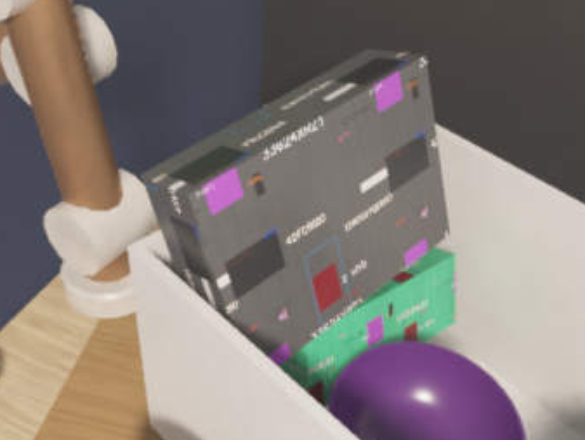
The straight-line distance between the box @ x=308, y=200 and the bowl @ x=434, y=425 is 0.236 metres.
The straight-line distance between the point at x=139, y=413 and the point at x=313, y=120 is 0.338 metres.
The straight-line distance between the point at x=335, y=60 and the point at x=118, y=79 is 1.869 metres.
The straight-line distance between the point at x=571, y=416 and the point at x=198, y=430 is 0.344 metres.
